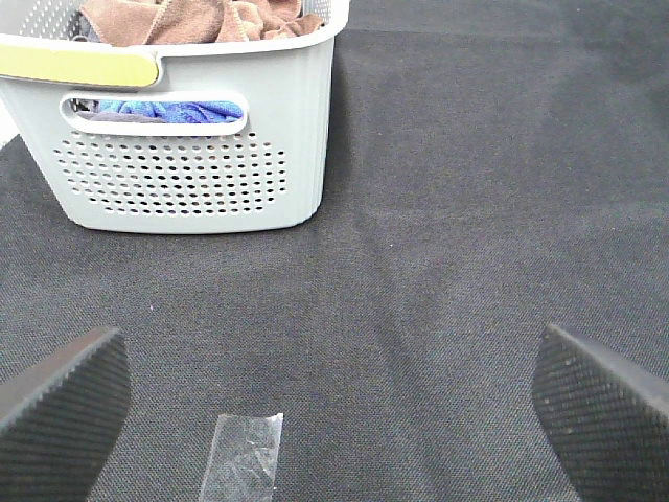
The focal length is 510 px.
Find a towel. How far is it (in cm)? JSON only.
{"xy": [123, 23], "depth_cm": 49.9}
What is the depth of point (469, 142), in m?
0.521
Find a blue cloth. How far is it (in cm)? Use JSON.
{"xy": [184, 112], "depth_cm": 37.4}
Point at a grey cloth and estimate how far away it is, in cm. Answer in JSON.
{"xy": [496, 206], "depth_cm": 46.4}
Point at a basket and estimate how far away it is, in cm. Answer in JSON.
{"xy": [245, 175], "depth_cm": 39.0}
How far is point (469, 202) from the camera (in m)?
0.467
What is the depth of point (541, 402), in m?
0.119
